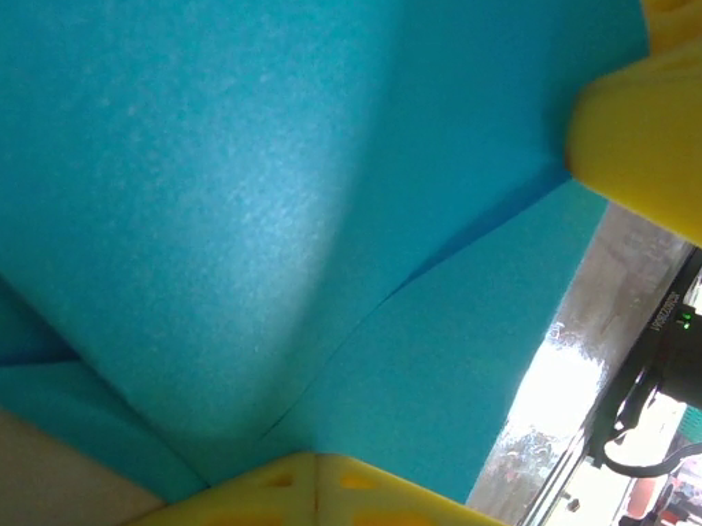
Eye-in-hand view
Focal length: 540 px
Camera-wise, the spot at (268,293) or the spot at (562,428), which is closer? The spot at (268,293).
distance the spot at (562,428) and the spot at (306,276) 23.1cm.
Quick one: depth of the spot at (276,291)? 7.4cm.
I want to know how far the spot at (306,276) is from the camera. 7.8cm.
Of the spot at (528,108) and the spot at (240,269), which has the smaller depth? The spot at (240,269).
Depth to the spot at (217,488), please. 7.5cm.
